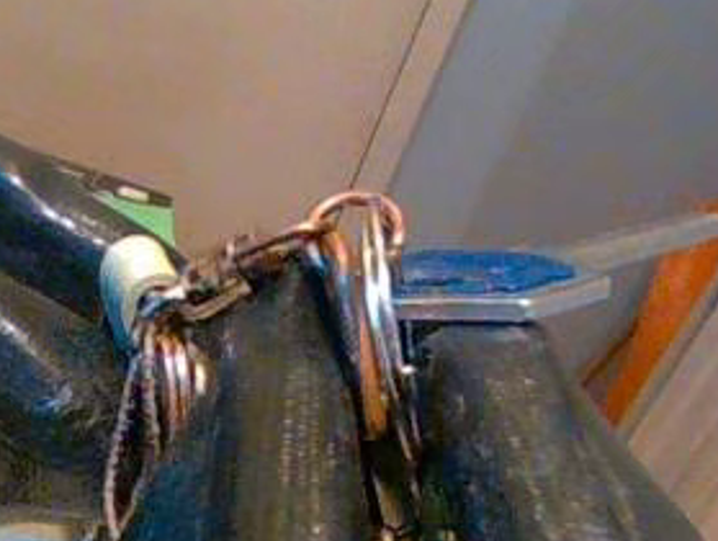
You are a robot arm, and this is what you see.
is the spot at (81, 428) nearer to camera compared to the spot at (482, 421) No
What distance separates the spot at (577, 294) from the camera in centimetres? 8.0
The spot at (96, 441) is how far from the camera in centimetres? 9.2
